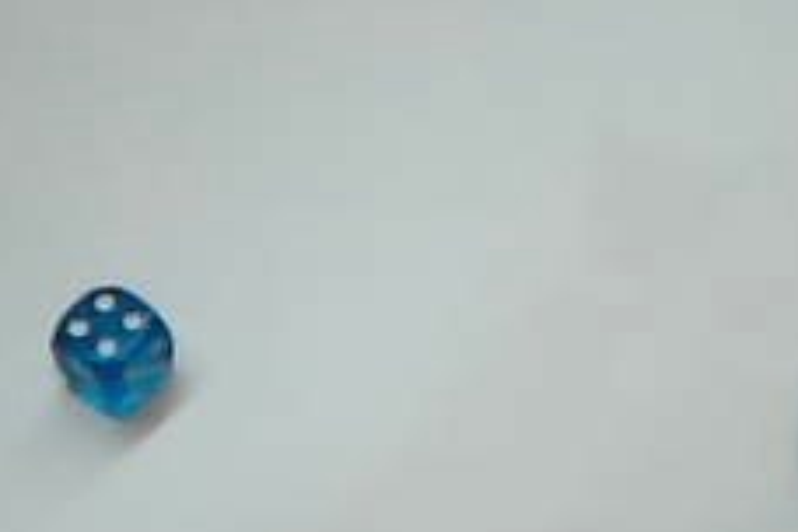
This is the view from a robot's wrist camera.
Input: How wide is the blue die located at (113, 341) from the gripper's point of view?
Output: 0.015 m
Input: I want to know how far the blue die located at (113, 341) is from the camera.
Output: 0.199 m
